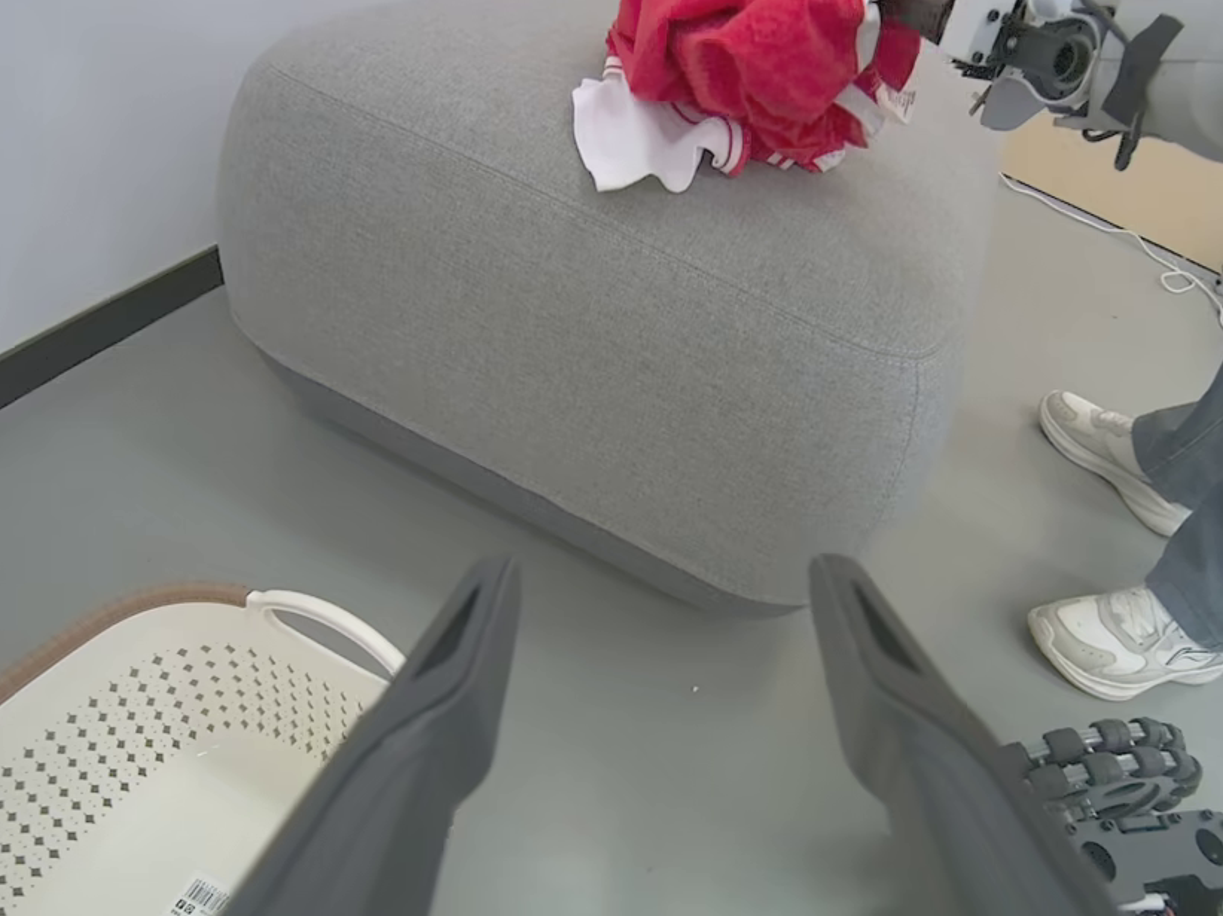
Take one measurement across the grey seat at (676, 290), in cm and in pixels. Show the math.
Physical span: about 52.1 cm
Edge pixels: (223, 159), (956, 371)
Span in pixels = sqrt((956 - 223)^2 + (371 - 159)^2) = 763 px
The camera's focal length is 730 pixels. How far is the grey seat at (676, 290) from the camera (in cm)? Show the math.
Distance from the camera = focal length * physical span / span in pixels = 730 * 52.1 / 763 = 49.8 cm
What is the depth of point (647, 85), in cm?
42.9
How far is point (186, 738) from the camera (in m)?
0.454
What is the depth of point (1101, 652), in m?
0.698
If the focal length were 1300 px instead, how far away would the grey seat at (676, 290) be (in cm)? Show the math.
Distance from the camera = focal length * physical span / span in pixels = 1300 * 52.1 / 763 = 88.8 cm
